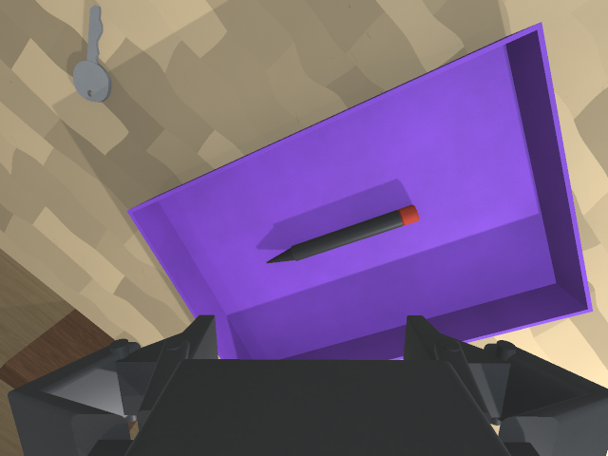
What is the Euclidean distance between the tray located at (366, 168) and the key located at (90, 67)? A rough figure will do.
0.19 m

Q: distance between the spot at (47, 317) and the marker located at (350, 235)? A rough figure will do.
1.84 m

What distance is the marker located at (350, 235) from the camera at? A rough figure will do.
0.22 m

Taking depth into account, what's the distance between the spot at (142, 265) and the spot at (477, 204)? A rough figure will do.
0.26 m

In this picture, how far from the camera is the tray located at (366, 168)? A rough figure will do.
0.21 m

